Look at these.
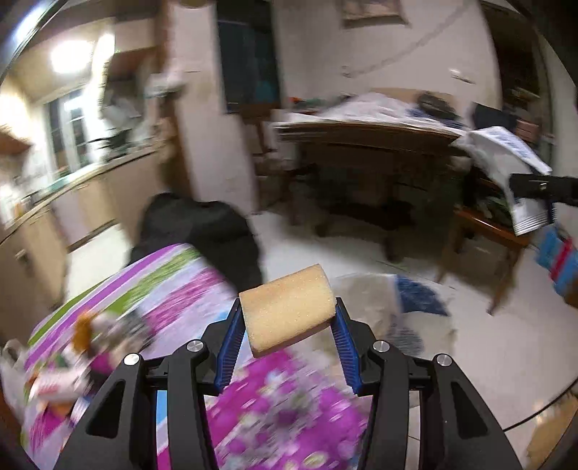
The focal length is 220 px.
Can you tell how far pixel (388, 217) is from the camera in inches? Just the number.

47.6

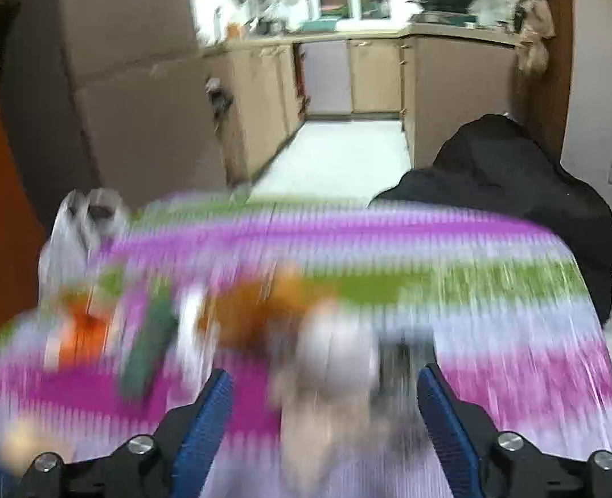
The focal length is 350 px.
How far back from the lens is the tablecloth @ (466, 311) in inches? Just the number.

10.2

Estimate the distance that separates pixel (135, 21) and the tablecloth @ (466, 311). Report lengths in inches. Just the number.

40.4

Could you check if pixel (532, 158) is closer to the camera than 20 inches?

No.

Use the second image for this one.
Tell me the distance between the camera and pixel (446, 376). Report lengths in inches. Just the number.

8.4

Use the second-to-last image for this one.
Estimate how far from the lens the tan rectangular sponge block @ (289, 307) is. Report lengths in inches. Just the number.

4.3

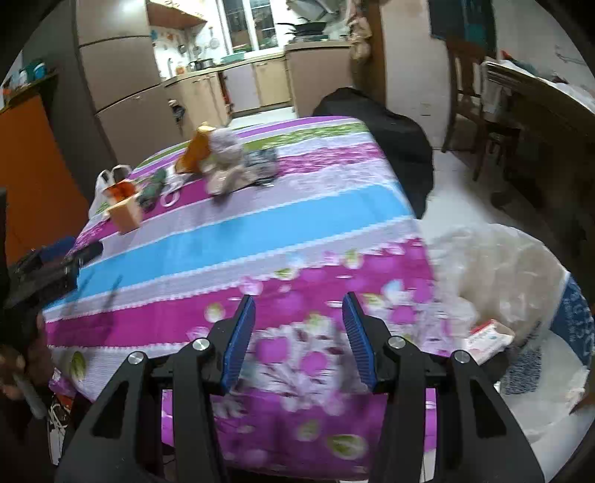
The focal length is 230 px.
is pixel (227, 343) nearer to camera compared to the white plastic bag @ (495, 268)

Yes.

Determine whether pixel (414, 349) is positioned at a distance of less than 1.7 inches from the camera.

No.

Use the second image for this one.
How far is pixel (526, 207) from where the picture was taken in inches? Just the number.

32.8

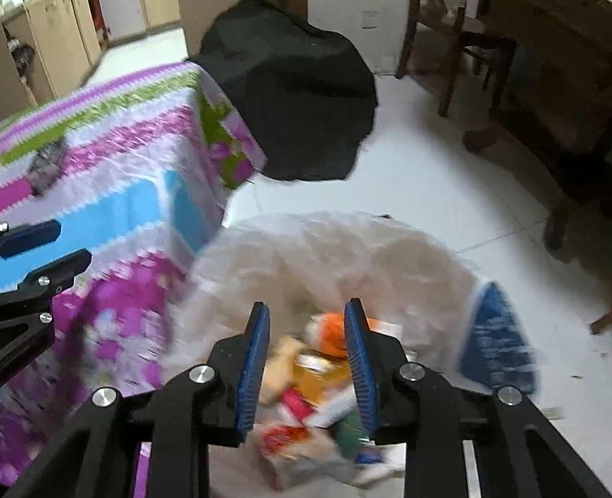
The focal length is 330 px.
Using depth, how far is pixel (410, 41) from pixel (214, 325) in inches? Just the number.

65.9

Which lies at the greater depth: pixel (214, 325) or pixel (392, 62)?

pixel (392, 62)

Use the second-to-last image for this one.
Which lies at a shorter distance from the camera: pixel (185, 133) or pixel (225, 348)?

pixel (225, 348)

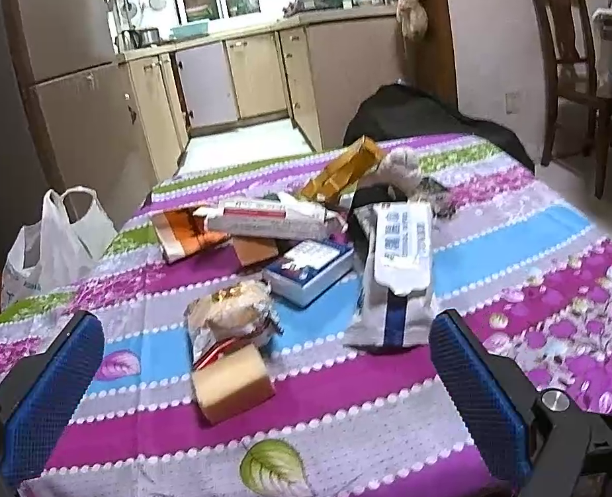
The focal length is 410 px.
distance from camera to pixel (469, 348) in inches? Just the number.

3.7

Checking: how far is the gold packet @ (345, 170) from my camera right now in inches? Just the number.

17.8

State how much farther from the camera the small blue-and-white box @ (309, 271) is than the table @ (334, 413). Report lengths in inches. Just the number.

3.7

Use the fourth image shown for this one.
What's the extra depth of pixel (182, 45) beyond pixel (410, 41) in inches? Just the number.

26.3

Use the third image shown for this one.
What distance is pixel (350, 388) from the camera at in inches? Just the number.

4.6

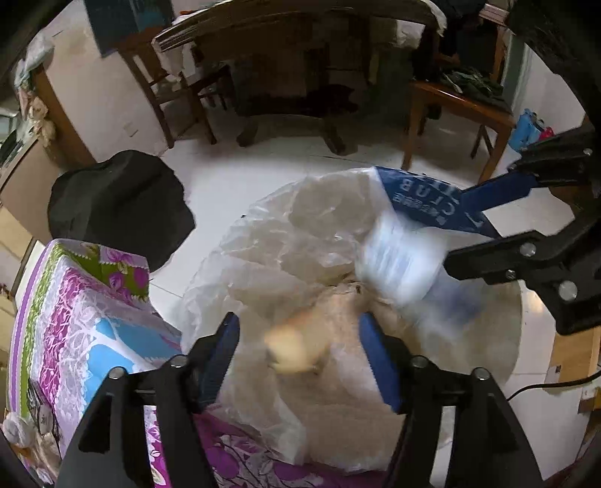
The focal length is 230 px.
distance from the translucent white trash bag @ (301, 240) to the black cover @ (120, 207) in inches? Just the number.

37.2

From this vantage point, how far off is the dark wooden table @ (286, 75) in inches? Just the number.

34.6

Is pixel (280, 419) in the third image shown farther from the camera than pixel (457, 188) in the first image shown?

No.

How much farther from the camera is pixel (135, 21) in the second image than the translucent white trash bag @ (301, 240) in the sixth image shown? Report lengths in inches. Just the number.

19.9

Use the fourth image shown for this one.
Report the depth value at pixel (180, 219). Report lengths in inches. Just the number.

10.6

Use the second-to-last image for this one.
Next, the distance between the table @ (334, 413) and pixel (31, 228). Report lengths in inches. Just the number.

32.3

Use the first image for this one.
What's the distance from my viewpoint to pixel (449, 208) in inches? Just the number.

48.2

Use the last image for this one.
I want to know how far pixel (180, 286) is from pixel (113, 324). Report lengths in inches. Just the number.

26.2

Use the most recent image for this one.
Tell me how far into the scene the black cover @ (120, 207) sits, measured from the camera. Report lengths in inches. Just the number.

29.4

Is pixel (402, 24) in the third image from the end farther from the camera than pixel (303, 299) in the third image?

Yes.

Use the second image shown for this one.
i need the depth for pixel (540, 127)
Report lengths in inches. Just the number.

44.6

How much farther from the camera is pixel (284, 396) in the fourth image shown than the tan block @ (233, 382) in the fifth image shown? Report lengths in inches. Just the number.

1.8

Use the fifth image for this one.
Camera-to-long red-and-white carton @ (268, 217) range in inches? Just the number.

15.3

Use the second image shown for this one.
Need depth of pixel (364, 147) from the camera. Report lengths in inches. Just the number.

90.1

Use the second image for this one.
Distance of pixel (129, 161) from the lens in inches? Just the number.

32.7

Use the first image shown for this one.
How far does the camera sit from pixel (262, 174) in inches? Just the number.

67.0

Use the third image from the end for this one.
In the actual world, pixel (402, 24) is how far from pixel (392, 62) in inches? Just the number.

8.8

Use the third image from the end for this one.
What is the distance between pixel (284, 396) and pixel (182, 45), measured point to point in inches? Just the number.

101.2

